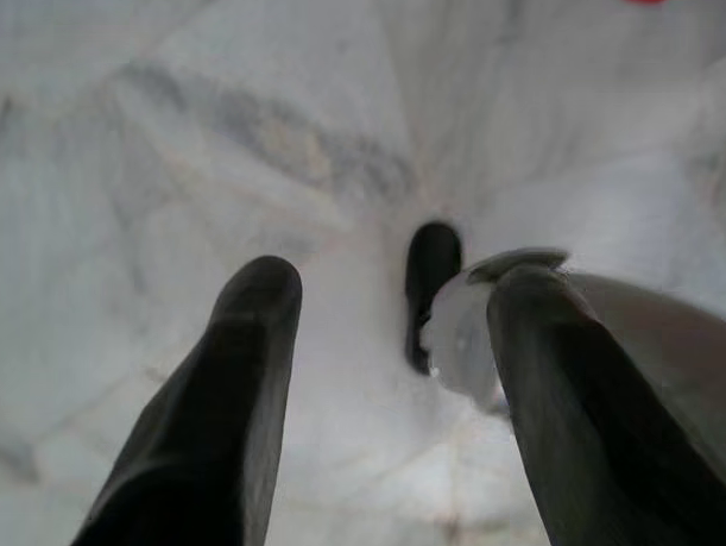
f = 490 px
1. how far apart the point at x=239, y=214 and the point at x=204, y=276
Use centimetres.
9.2 centimetres
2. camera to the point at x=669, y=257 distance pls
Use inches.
24.6 inches
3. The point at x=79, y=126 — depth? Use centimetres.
60.2 centimetres
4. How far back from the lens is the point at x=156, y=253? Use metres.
0.620 metres
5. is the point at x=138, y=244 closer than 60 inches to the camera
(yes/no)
yes
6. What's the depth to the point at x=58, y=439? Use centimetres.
65.0 centimetres
